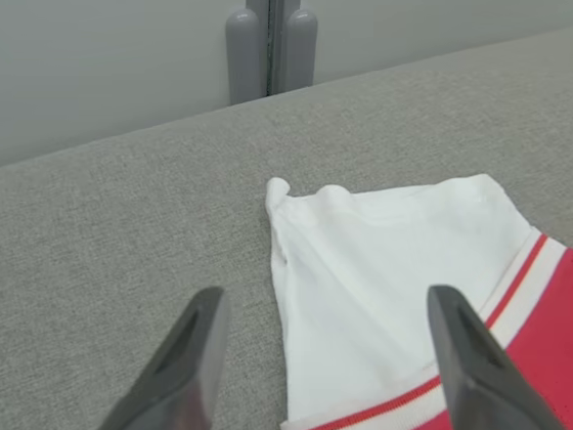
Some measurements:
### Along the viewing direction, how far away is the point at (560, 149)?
287 mm

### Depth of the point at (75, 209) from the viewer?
260 mm

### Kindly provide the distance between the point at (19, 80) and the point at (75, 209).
341 mm

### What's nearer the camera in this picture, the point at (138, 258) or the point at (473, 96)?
the point at (138, 258)

